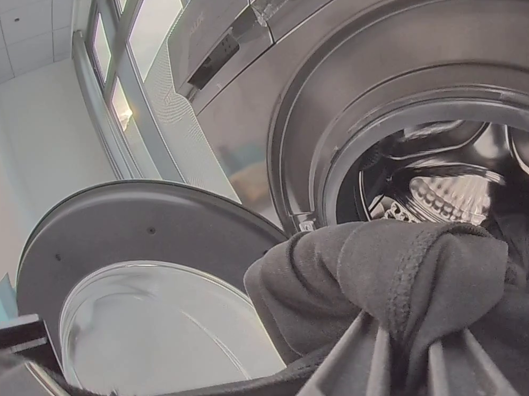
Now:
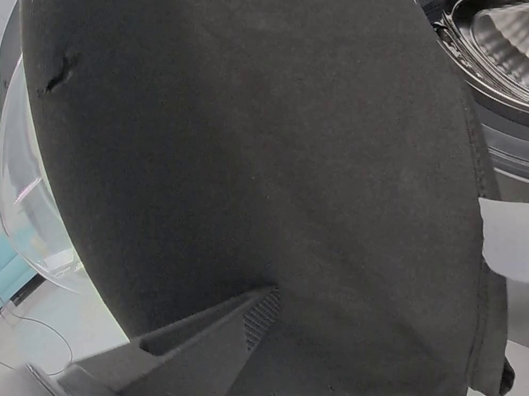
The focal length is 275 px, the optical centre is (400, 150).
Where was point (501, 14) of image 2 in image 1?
[432, 181]
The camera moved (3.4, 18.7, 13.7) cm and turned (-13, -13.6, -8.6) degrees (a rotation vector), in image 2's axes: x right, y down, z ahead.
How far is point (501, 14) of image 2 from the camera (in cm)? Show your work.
Same point in image 1: (432, 181)
Lens distortion: too large to triangulate
Depth ≈ 42.2 cm
